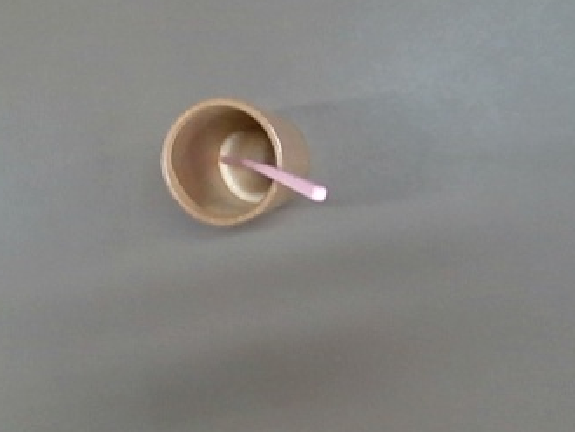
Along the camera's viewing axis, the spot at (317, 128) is 21.8 in out.
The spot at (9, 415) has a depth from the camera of 24.3 in.
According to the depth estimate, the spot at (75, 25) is 22.7 in from the camera.
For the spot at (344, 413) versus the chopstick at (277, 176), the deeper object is the spot at (344, 413).
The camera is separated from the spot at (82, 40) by 22.7 in.
